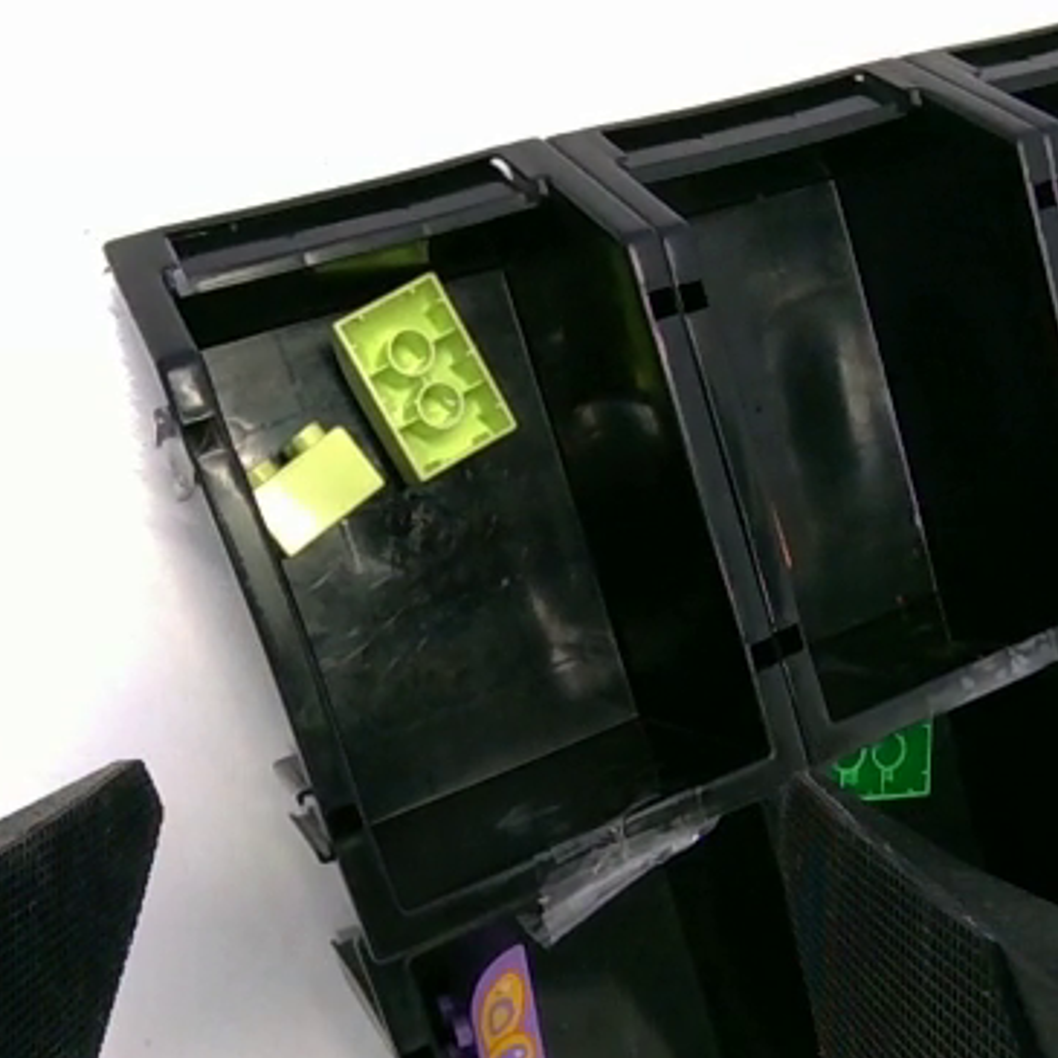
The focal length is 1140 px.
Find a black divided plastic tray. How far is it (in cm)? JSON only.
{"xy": [717, 500], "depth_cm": 27.7}
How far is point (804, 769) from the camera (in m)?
0.290
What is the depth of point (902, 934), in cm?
10.1
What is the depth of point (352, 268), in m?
0.287
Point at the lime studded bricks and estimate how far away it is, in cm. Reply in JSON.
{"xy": [427, 384], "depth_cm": 30.7}
